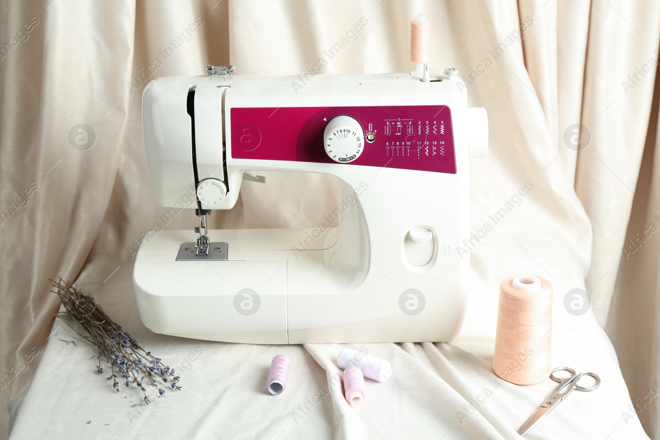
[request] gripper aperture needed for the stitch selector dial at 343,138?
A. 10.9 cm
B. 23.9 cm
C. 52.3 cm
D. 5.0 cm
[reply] D
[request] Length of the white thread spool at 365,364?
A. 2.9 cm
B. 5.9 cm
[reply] B
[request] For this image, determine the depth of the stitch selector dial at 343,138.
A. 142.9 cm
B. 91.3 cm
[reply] B
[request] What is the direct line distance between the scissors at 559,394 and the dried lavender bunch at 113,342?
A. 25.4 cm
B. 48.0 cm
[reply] B
